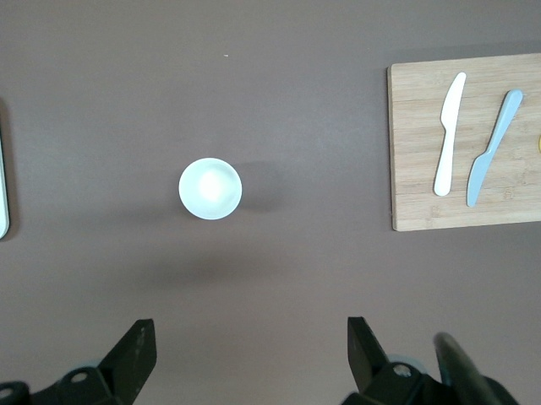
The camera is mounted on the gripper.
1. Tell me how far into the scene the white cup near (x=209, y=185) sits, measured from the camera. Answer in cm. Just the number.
43.7
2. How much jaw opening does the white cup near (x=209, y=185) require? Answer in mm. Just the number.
76
